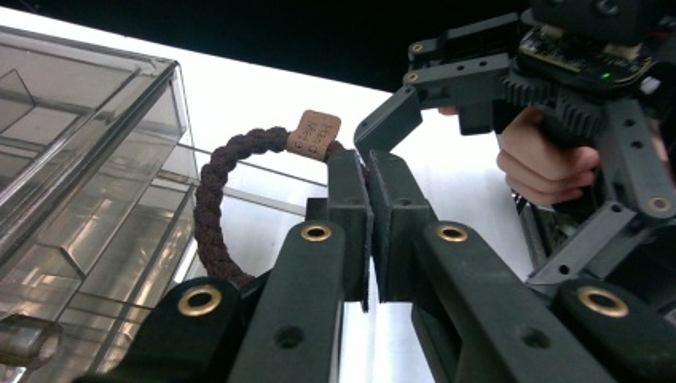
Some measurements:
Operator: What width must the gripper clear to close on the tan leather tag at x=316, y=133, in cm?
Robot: 1.5cm
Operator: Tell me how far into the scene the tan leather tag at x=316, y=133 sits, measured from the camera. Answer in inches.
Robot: 5.2in
